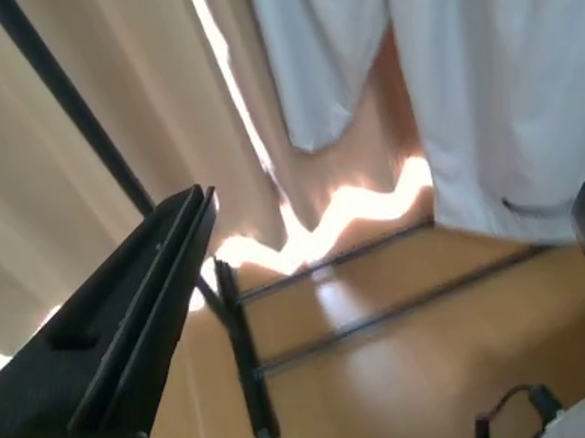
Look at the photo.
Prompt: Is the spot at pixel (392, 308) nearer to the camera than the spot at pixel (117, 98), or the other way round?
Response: Measured from the camera, the closer of the spot at pixel (117, 98) and the spot at pixel (392, 308) is the spot at pixel (117, 98).

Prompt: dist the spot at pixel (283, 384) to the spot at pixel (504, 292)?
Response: The distance from the spot at pixel (283, 384) to the spot at pixel (504, 292) is 42.5 centimeters.

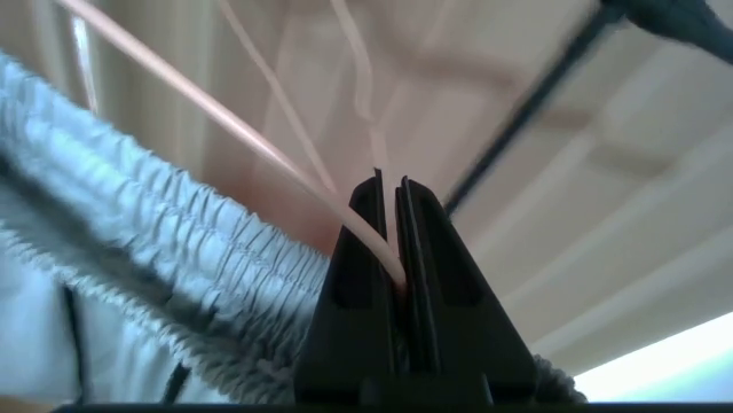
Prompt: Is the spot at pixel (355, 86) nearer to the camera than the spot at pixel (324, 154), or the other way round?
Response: Measured from the camera, the closer of the spot at pixel (324, 154) and the spot at pixel (355, 86) is the spot at pixel (355, 86).

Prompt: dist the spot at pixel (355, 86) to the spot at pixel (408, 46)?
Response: The distance from the spot at pixel (355, 86) to the spot at pixel (408, 46) is 10.7 centimeters.

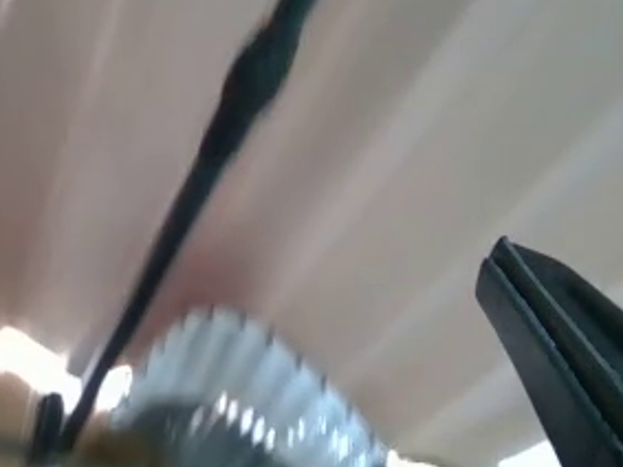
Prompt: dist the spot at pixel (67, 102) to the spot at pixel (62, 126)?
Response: The distance from the spot at pixel (67, 102) to the spot at pixel (62, 126) is 3.5 centimeters.

